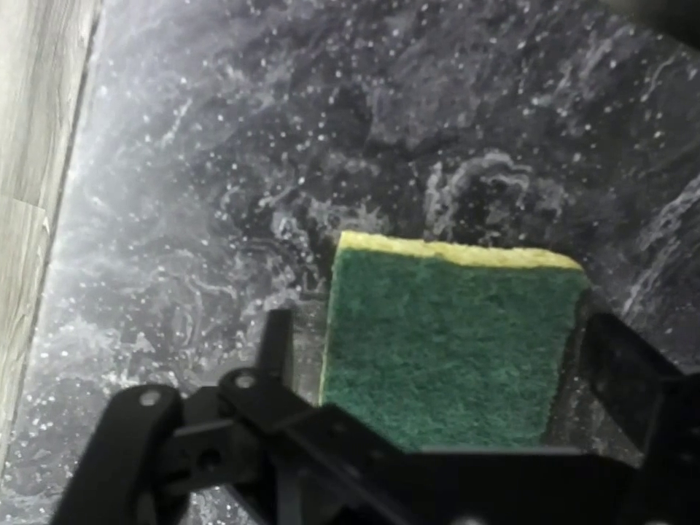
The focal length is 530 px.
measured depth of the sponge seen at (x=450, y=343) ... 165 mm
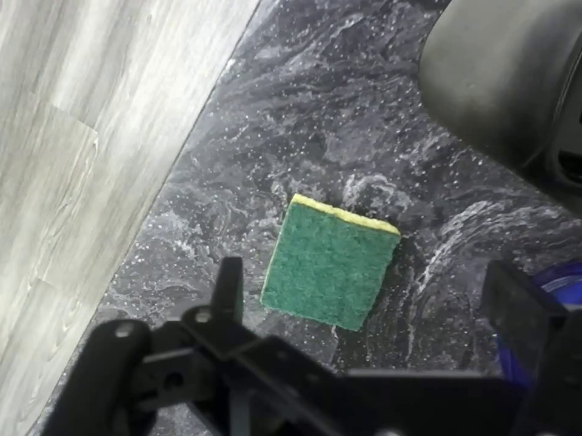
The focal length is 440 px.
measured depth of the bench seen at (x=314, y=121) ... 265 mm
